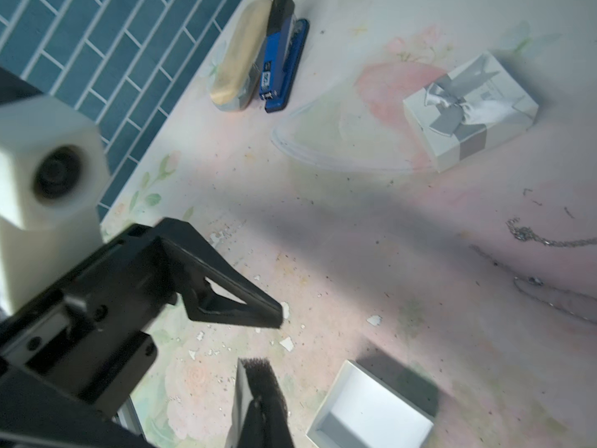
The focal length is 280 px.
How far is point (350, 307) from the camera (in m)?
0.286
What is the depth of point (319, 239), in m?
0.327
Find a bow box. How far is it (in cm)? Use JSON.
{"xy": [471, 110], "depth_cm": 24.9}
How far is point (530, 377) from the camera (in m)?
0.205
